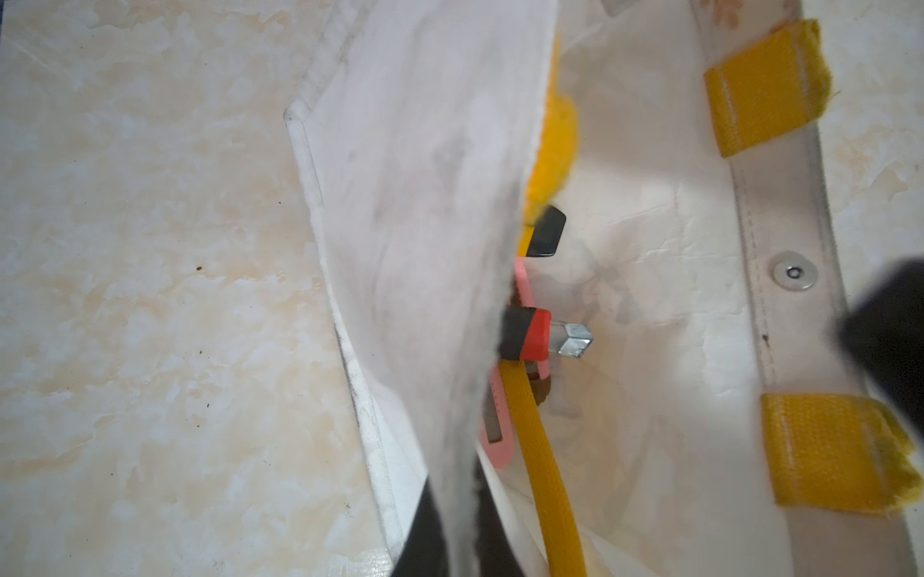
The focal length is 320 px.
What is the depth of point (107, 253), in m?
0.257
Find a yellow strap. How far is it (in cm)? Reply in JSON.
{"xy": [768, 89], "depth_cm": 13.4}
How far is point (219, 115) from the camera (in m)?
0.279
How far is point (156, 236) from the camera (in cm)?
26.2
